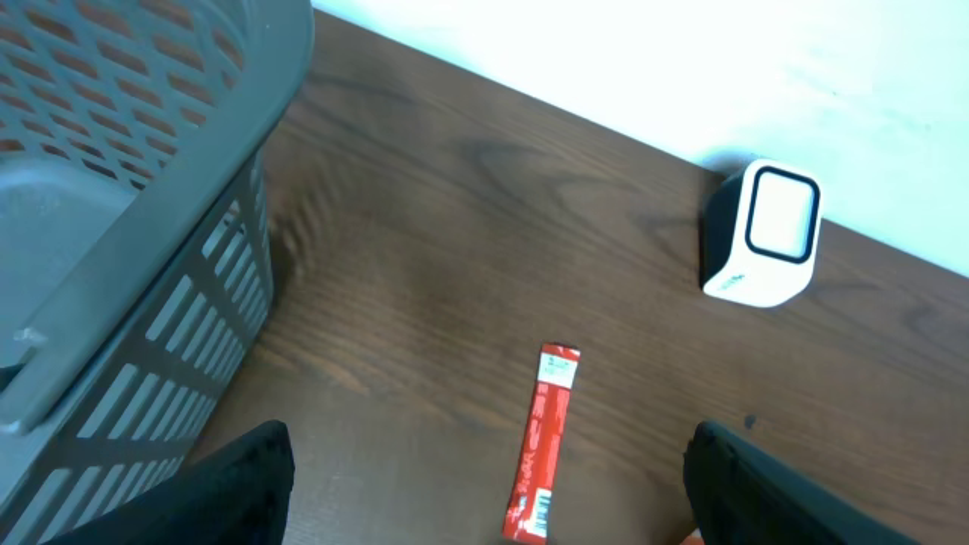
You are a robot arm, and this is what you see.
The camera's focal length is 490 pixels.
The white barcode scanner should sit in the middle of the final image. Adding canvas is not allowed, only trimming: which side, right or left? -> left
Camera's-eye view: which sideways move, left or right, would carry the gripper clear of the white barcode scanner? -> left
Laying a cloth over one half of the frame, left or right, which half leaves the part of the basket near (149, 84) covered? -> left
